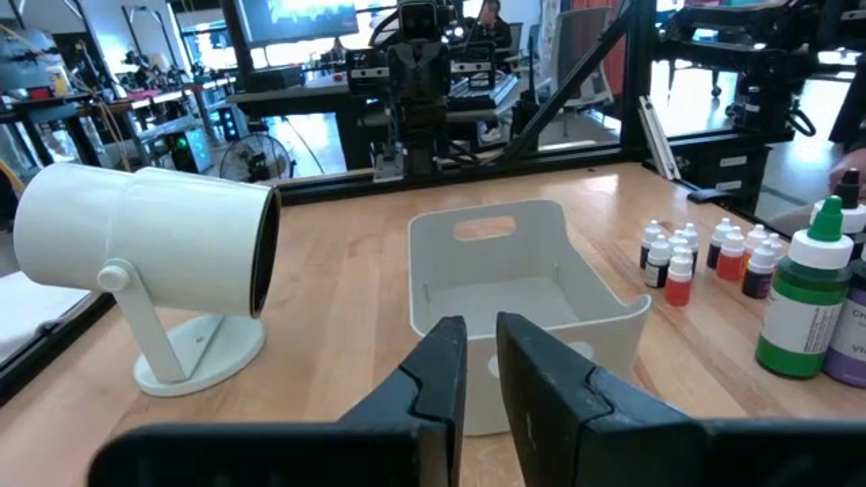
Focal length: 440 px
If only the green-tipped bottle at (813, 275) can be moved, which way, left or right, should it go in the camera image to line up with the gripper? Left
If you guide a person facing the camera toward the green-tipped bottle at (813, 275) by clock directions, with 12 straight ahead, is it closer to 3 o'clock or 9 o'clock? 9 o'clock
